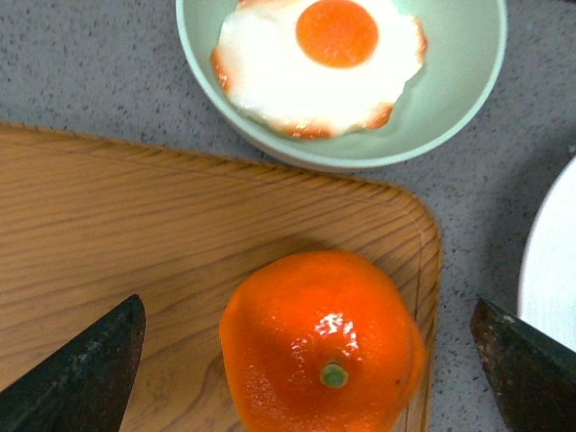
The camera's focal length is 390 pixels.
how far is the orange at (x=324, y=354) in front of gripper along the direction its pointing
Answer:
0.8cm.
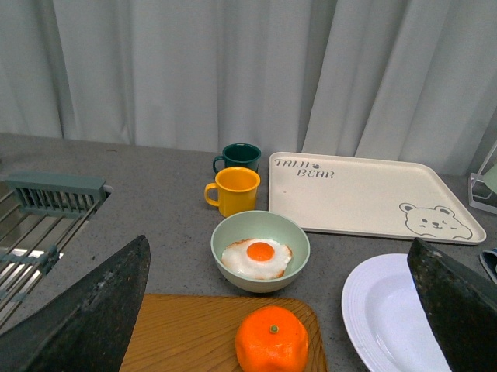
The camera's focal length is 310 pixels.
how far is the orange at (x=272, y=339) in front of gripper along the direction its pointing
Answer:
10.5cm.
